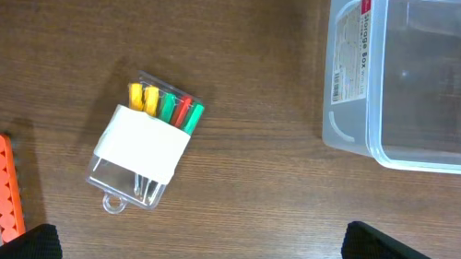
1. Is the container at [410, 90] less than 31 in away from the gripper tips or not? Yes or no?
Yes
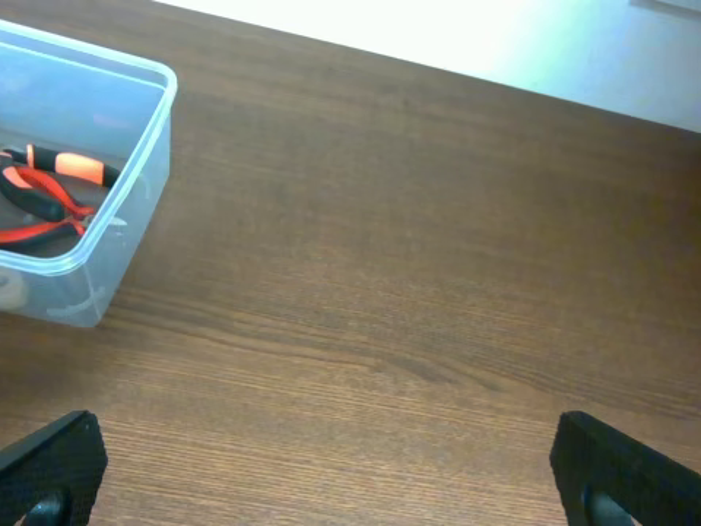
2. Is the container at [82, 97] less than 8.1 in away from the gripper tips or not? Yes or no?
No
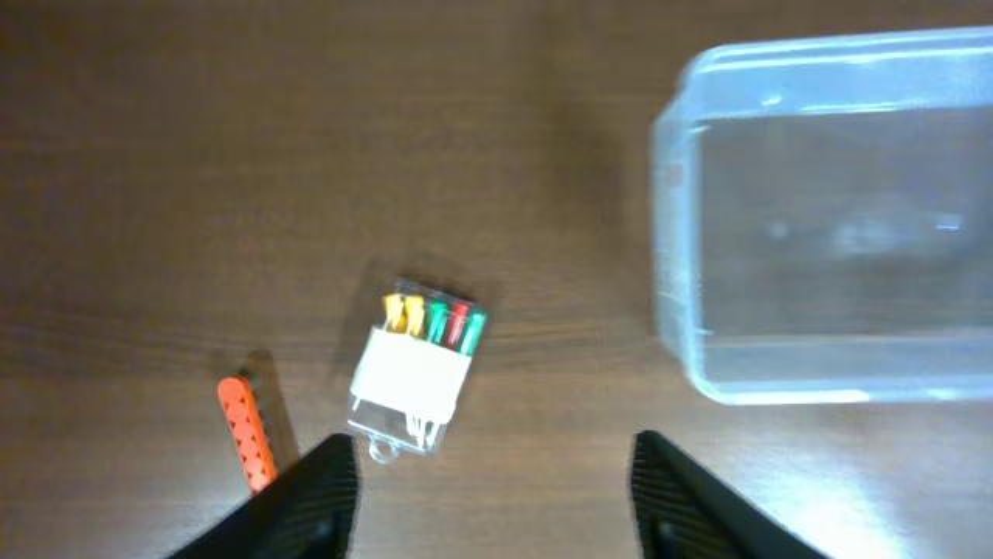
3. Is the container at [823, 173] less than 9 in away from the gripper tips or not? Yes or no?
No
